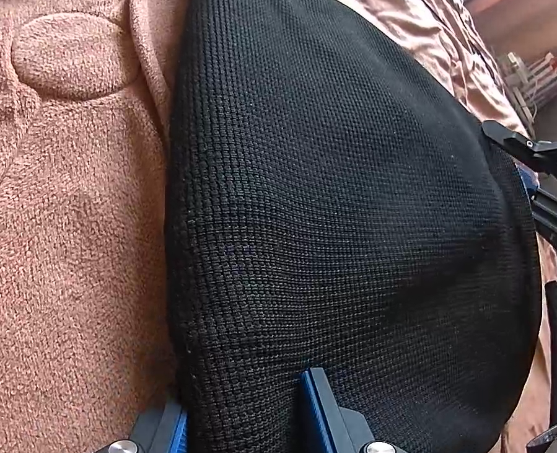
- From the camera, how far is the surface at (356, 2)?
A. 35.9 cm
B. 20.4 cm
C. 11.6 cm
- A
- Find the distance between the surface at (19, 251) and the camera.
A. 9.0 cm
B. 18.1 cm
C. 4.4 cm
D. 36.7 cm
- A
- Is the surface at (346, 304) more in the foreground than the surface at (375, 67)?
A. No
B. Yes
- B
